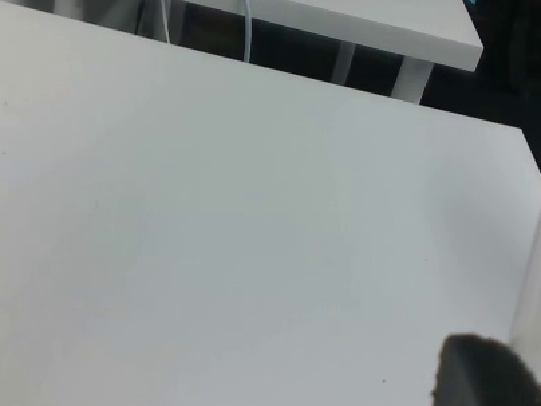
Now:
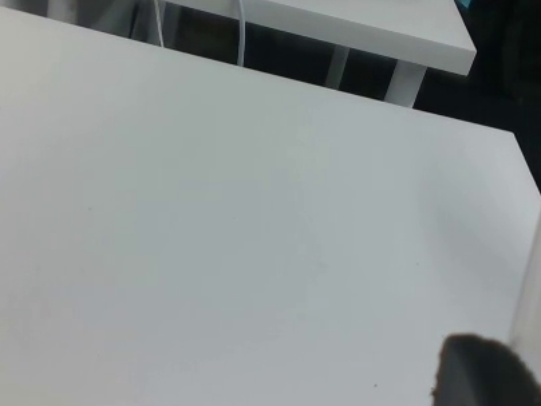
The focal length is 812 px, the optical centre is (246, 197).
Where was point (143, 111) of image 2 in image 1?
[150, 108]
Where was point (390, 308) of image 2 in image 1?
[397, 305]
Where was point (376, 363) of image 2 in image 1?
[384, 360]
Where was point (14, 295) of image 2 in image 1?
[22, 291]
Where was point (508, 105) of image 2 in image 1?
[514, 101]
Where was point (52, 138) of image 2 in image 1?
[60, 135]
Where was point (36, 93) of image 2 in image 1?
[44, 89]
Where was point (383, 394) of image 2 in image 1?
[391, 390]
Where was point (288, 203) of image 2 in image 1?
[295, 199]
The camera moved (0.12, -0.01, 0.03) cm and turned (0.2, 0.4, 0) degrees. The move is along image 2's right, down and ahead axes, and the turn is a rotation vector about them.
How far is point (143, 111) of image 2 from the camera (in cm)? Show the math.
Same point in image 1: (150, 108)
Lens distortion: small
With the camera's turn undone = (150, 108) rotated by (-0.2, -0.4, 0) degrees = (144, 111)
Shift in x = 144 - 143 = 1 px, too small to triangulate
Estimated depth: about 58.3 cm
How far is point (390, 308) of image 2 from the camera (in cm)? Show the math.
Same point in image 1: (397, 305)
Lens distortion: small
With the camera's turn undone = (397, 305) rotated by (-0.2, -0.4, 0) degrees = (391, 308)
Shift in x = 391 - 390 = 1 px, too small to triangulate
Estimated depth: about 47.0 cm
